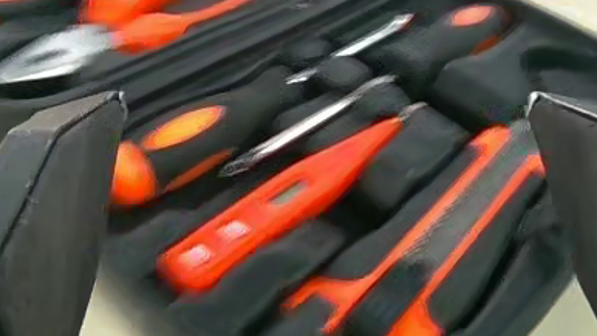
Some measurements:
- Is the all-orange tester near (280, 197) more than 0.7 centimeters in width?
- Yes.
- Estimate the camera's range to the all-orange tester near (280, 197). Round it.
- About 20 centimeters.
